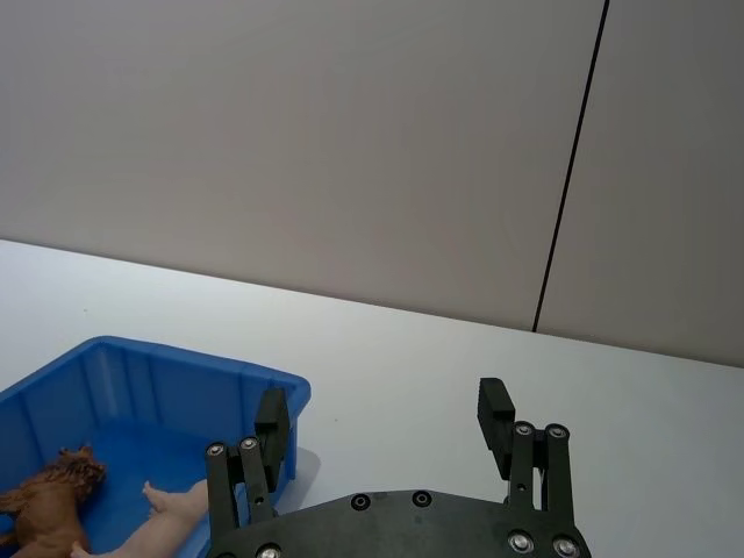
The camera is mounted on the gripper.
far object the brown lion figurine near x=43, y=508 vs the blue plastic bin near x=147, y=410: The blue plastic bin.
